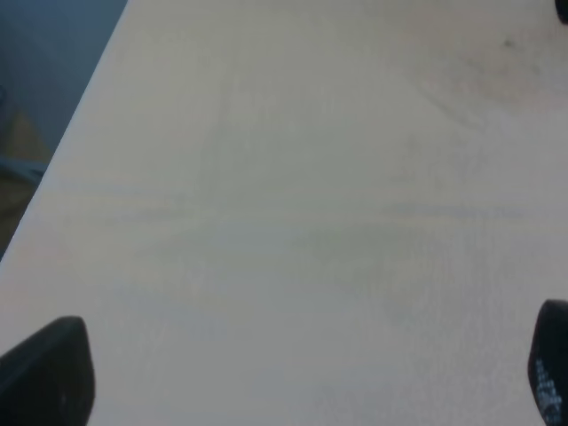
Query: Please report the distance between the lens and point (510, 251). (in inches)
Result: 13.7 in
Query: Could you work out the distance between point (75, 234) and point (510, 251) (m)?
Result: 0.289 m
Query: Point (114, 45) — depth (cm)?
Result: 47.6 cm
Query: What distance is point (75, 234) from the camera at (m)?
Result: 0.373 m
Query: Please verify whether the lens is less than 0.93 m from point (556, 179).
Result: yes
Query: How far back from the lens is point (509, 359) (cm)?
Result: 31.0 cm
